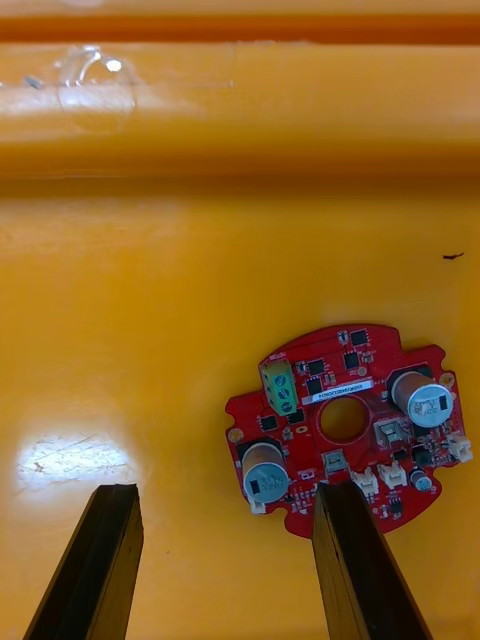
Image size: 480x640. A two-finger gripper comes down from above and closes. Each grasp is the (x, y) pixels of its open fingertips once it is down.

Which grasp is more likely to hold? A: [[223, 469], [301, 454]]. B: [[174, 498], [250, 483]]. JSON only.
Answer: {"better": "A", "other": "finger_hits_object"}

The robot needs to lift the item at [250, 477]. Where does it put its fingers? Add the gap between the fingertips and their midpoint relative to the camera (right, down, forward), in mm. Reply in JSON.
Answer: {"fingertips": [[214, 473], [312, 455]], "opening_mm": 38, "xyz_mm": [12, 59, 150]}

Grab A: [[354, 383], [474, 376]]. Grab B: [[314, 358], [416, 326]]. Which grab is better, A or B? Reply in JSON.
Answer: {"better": "A", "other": "misses"}

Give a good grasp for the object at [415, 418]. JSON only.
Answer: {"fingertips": [[382, 433], [448, 354]]}

